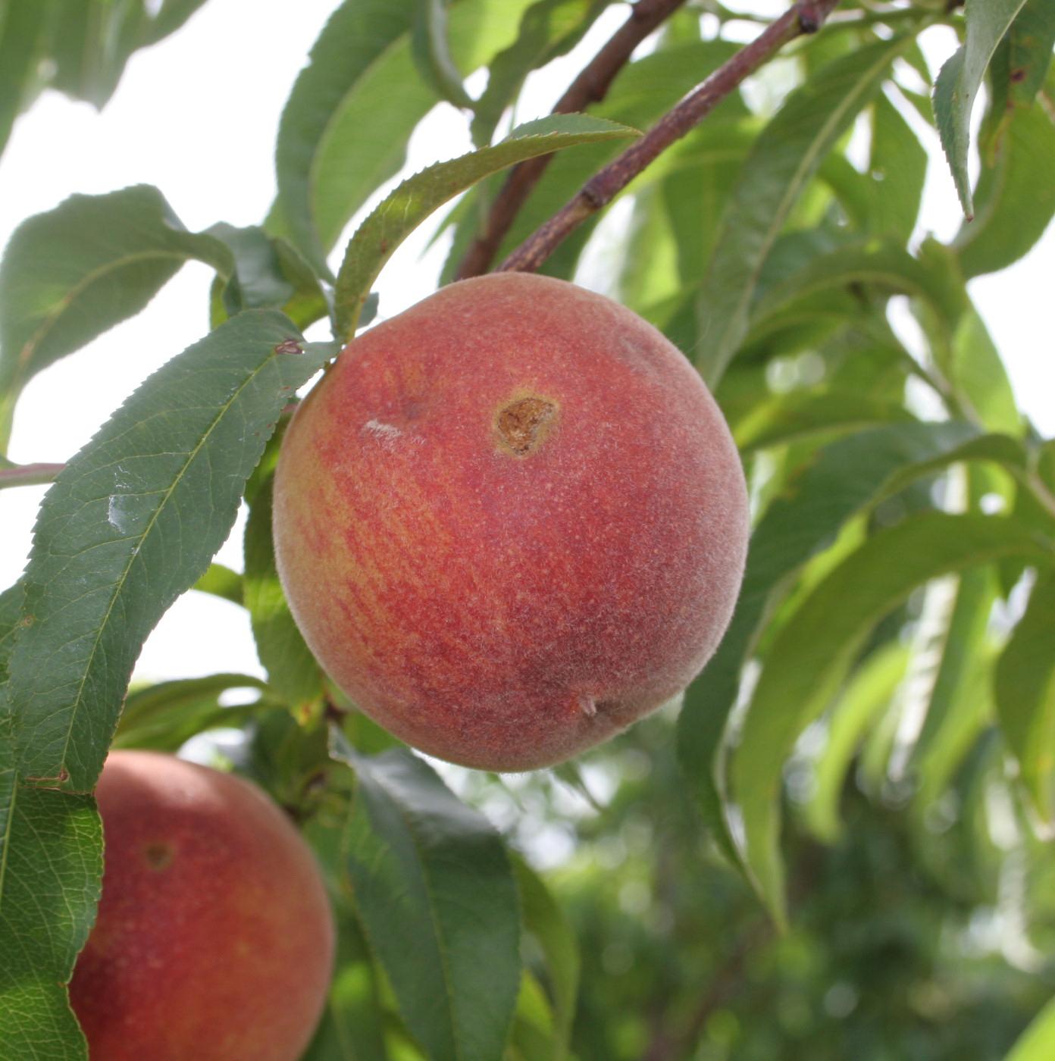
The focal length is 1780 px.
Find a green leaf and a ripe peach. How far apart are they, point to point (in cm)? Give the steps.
Green leaf: pixel (141, 530), depth ≈ 24.8 cm
Ripe peach: pixel (511, 520), depth ≈ 24.5 cm
Difference in the image plane ≈ 5.2 cm
Depth difference = 24.8 - 24.5 = 0.3 cm
Total distance = √(difference in the image plane² + depth difference²) = √(5.2² + 0.3²) = 5.2 cm
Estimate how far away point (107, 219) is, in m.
0.320
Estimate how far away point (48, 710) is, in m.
0.240
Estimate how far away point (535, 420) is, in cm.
25.0
